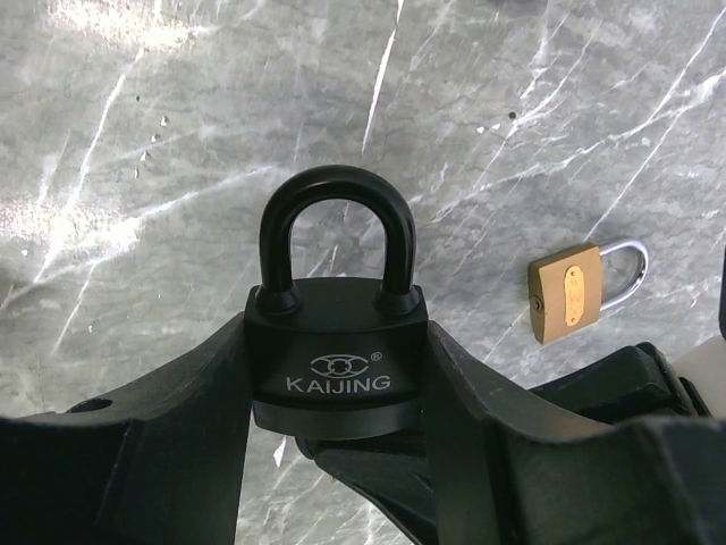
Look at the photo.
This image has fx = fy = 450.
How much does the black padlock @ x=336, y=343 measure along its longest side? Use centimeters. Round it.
Around 8 cm.
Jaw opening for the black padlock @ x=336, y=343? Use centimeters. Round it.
Around 5 cm.
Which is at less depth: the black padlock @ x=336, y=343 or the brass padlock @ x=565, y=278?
The black padlock.
